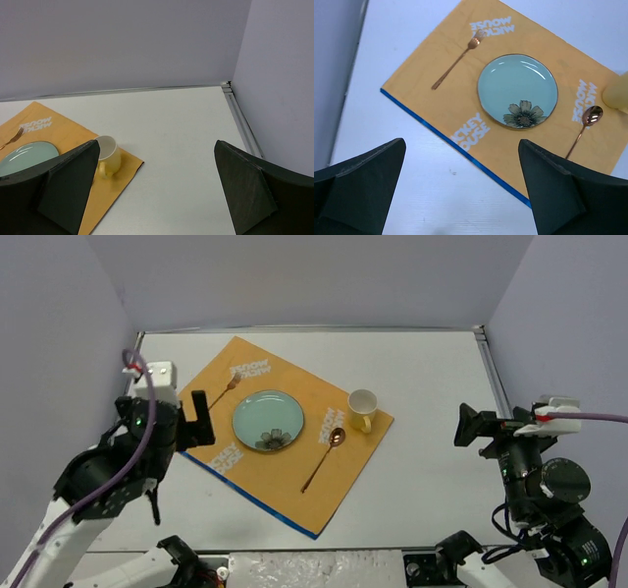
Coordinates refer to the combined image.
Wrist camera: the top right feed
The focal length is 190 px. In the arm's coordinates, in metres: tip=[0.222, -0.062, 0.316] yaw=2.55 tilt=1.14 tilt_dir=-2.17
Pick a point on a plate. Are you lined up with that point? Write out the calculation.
Plate: pixel (517, 90)
Where the gripper would land if it went straight down: (463, 161)
Error right in the image: about 0.134 m
Error up in the image: about 0.174 m
Image right, in the arm's axes = (cos(yaw), sin(yaw)) = (cos(2.55), sin(2.55)) = (-0.830, 0.558)
Image up, in the arm's axes = (-sin(yaw), cos(yaw)) = (-0.558, -0.830)
Move = error right * image right + error up * image up = 0.134 * (-0.830, 0.558) + 0.174 * (-0.558, -0.830) = (-0.208, -0.070) m
Goal = tip + move = (0.222, -0.062) + (-0.208, -0.070) = (0.014, -0.132) m
Distance to move = sqrt((-0.208)^2 + (-0.070)^2) = 0.219 m
Lined up (within 0.02 m)? 0.219 >= 0.02, so no
